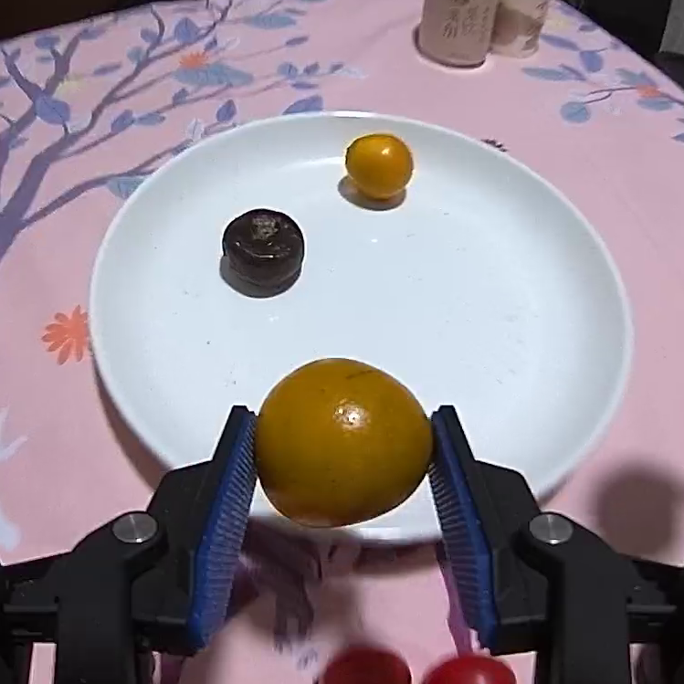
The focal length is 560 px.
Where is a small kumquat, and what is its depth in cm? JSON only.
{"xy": [380, 166], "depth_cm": 30.7}
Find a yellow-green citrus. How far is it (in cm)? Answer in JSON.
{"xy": [341, 443], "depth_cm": 10.3}
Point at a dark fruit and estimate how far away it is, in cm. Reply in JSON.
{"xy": [263, 252], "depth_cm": 26.4}
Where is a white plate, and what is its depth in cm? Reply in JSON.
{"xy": [551, 342], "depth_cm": 26.5}
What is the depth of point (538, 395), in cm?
24.5
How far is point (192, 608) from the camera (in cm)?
6.5
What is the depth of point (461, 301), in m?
0.284
